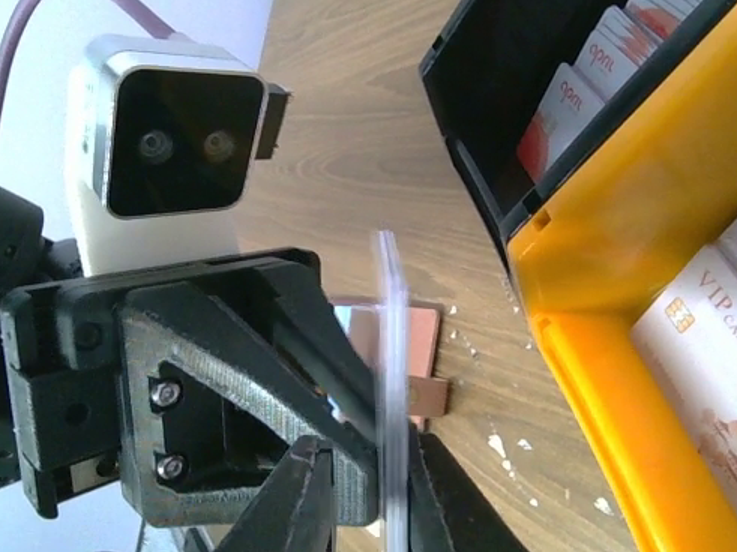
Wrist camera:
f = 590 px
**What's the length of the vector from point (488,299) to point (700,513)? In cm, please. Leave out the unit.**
15.8

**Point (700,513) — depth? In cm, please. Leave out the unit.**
19.0

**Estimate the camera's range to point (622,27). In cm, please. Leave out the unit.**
25.5

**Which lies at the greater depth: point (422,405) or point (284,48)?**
point (284,48)

